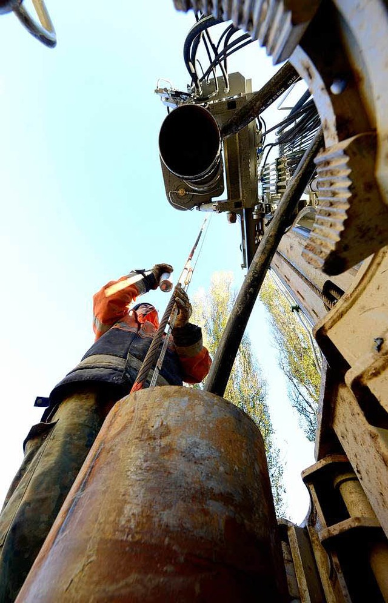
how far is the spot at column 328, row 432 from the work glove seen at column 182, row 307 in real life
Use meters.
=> 0.727 meters or so.
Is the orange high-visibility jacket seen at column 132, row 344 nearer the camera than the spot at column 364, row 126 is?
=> No
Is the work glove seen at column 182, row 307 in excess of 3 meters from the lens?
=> No
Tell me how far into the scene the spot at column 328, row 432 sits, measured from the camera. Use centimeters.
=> Maybe 92.9 centimeters.
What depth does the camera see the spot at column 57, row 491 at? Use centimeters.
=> The spot at column 57, row 491 sits about 107.3 centimeters away.
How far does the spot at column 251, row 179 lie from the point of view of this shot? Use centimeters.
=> Looks like 209.8 centimeters.
